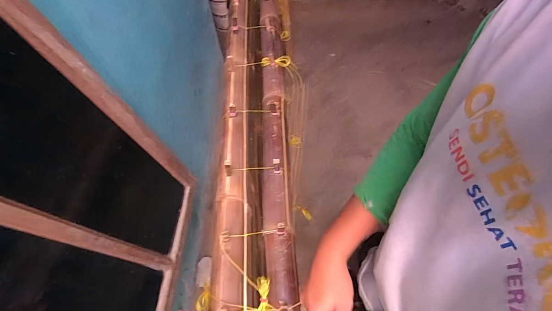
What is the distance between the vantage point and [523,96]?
204mm

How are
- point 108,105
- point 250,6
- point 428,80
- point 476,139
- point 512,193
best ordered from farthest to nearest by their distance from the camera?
1. point 428,80
2. point 250,6
3. point 108,105
4. point 476,139
5. point 512,193

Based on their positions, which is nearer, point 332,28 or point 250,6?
point 250,6

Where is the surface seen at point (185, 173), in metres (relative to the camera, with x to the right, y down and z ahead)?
(-0.282, 0.055, 0.838)

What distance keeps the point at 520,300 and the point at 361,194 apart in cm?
24.2

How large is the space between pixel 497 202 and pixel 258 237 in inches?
17.46

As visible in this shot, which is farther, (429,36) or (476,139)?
(429,36)

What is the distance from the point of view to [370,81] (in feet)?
6.613

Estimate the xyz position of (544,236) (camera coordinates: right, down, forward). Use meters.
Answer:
(0.183, 0.055, 0.184)

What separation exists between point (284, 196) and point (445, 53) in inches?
78.78

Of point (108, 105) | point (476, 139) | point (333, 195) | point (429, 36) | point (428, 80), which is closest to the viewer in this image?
point (476, 139)

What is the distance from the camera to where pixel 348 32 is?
229.7cm

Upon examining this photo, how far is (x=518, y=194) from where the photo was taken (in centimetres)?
20.0

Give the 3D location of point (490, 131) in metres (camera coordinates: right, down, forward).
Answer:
(0.175, -0.019, 0.220)

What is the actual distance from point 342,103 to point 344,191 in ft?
2.290

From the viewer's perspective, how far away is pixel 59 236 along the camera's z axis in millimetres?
446

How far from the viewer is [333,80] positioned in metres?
2.001

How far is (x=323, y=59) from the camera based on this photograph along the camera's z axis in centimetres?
208.0

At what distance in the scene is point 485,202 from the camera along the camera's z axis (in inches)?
9.00

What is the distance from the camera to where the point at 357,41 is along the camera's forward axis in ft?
7.358

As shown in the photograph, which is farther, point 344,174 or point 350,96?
point 350,96

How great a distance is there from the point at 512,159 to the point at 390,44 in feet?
7.591

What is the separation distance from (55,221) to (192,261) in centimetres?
99.5
